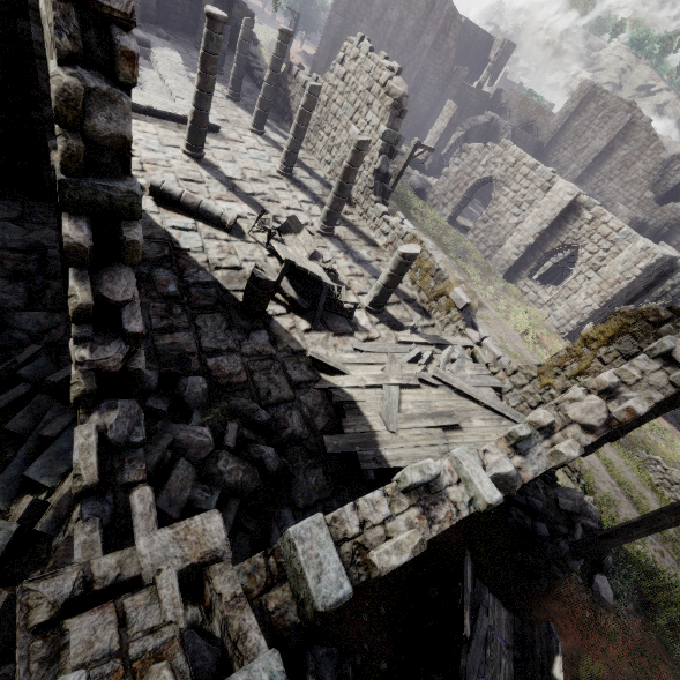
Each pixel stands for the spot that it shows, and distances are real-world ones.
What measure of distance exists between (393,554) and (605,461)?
13263mm

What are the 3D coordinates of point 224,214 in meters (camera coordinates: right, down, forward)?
(-3.22, -3.52, 10.23)

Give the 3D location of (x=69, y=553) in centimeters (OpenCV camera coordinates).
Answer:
(-279, 220, 391)

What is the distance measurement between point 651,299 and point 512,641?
26566mm

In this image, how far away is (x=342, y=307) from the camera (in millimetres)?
10375

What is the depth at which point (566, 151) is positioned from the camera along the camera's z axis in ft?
120

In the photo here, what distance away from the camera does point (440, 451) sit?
731 centimetres

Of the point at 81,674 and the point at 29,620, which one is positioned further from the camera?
the point at 29,620

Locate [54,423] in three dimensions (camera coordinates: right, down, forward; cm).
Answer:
(-352, 102, 462)

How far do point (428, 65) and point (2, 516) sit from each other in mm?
48748

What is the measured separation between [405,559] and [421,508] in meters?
0.62

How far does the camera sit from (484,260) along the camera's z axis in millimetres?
22819

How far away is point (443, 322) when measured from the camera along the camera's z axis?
1188 centimetres

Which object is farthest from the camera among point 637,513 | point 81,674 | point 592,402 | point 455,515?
point 637,513

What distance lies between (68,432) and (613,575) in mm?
13128

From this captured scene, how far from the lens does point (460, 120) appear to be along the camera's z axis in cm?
4252

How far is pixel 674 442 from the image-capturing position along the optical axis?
17502mm

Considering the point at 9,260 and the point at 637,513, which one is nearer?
the point at 9,260

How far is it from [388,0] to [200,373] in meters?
44.7

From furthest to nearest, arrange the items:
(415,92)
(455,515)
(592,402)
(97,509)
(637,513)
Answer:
(415,92), (637,513), (592,402), (455,515), (97,509)

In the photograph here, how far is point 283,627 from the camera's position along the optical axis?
3820 millimetres

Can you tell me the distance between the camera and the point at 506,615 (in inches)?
282
